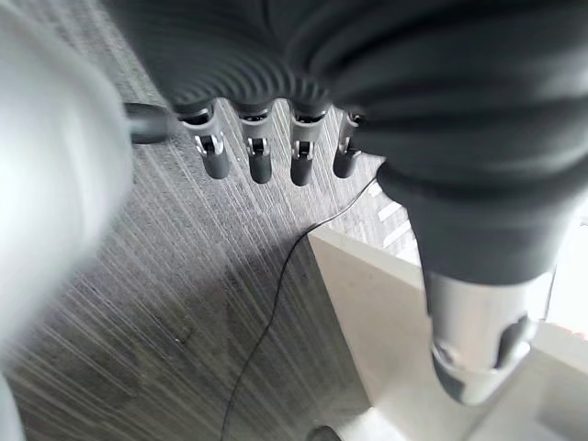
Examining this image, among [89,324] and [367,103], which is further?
[89,324]

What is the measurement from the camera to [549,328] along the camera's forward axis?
0.425 meters

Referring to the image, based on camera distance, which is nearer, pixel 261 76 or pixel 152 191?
pixel 261 76

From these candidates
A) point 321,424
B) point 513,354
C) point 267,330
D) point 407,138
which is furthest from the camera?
point 321,424

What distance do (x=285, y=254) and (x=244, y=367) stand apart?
40.0 centimetres

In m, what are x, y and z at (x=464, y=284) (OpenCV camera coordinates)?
(0.041, 0.012, 0.072)

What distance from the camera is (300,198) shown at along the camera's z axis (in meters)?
0.819

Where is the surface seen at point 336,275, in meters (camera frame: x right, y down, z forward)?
(0.113, 0.117, 0.886)

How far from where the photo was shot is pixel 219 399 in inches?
35.79

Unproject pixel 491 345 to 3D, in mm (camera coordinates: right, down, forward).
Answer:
(53, 30, 81)

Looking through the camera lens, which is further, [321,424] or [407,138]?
[321,424]

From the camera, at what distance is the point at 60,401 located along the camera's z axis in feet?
2.140

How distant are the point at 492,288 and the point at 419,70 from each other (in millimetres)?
51

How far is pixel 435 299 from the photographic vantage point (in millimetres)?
84

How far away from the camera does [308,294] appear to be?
96.7cm

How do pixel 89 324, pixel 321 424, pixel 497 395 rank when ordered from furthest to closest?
pixel 321 424 → pixel 89 324 → pixel 497 395

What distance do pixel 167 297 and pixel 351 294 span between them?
1.676ft

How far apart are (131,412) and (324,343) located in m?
0.642

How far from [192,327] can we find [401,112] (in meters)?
0.827

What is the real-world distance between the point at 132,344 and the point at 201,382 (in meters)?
0.255

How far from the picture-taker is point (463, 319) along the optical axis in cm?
7.9

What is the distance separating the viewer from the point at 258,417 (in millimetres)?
1037

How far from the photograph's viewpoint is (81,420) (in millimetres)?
695
